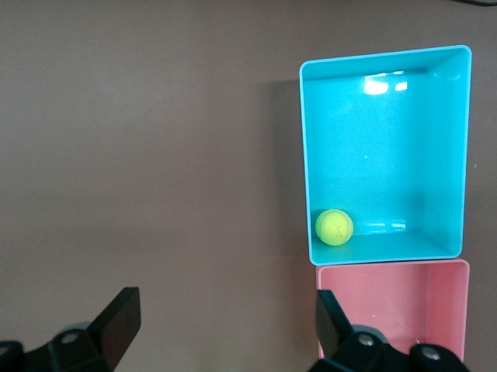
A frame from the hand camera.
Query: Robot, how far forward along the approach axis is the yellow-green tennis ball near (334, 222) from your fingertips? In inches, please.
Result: That'd be 14.1 inches.
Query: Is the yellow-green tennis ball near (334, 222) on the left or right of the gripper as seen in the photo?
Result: Looks like right.
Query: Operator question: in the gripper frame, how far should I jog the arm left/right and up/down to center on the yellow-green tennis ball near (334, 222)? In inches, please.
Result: Shift 6.3 inches to the right and 1.8 inches down.
